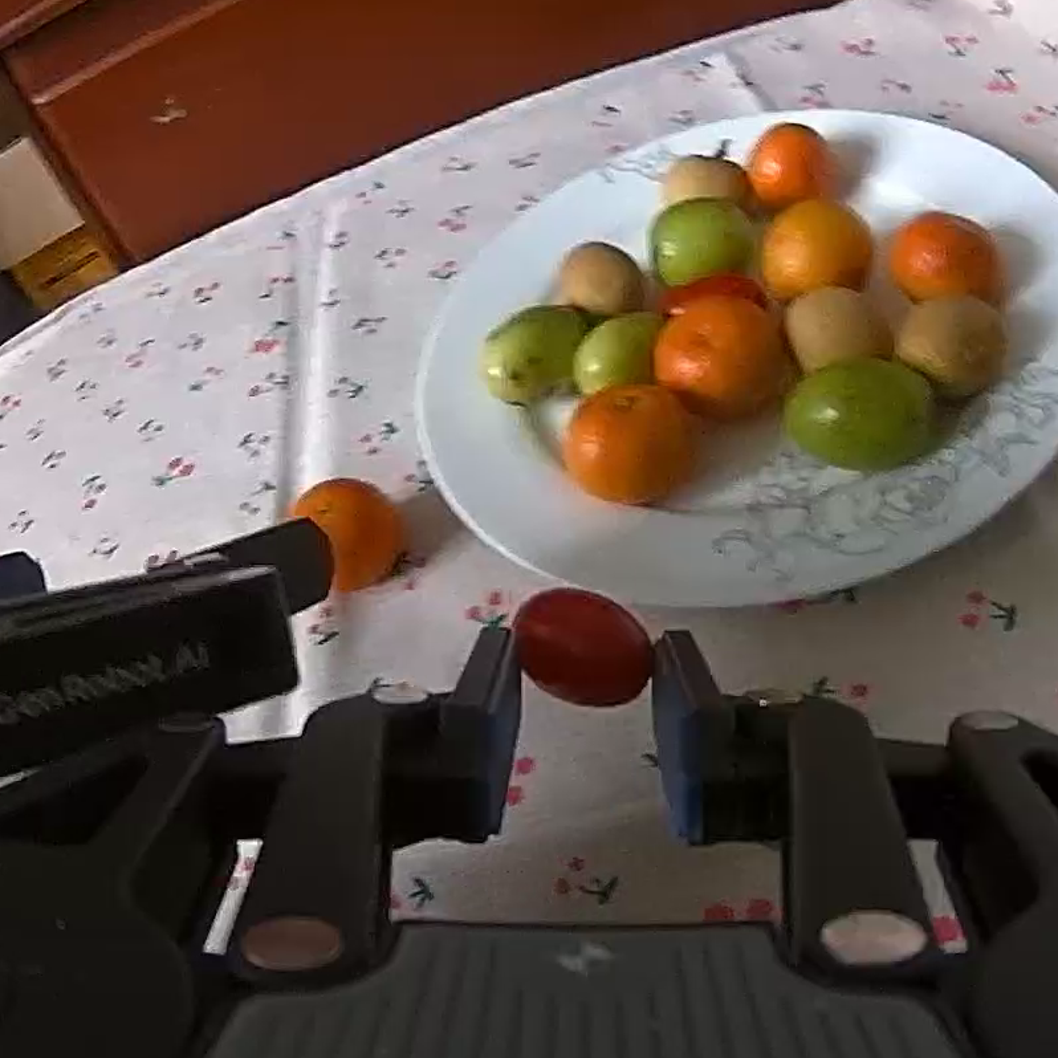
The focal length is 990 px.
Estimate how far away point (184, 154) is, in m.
0.419
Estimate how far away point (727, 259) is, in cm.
28.7
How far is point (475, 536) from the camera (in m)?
0.271
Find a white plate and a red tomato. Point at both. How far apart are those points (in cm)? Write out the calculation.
White plate: pixel (766, 525), depth ~ 23.1 cm
Red tomato: pixel (582, 651), depth ~ 13.8 cm
Difference across the image ~ 4.5 cm
Depth difference = 23.1 - 13.8 = 9.3 cm
Straight-line distance = sqrt(difference across the image**2 + depth difference**2) = sqrt(4.5**2 + 9.3**2) = 10.3 cm
